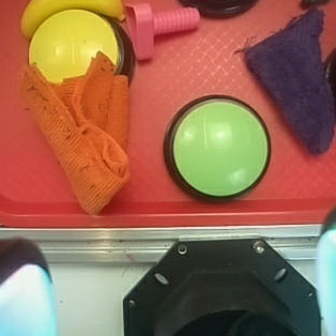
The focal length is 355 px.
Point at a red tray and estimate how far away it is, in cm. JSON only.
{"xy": [185, 209], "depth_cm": 29.1}
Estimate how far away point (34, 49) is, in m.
0.27
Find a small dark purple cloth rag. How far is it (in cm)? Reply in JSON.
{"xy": [296, 75], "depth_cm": 28.2}
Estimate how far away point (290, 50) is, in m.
0.28
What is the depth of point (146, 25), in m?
0.27
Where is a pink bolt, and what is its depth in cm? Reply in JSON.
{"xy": [158, 22], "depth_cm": 28.7}
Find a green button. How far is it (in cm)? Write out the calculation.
Position in the image: (218, 148)
Edge pixels: (164, 148), (270, 148)
Size in the image = 270 - 164 = 106 px
Physical size ≈ 8.3 cm
Depth = focal length * physical size / size in the image = 355 * 8.3 / 106 = 27.8 cm
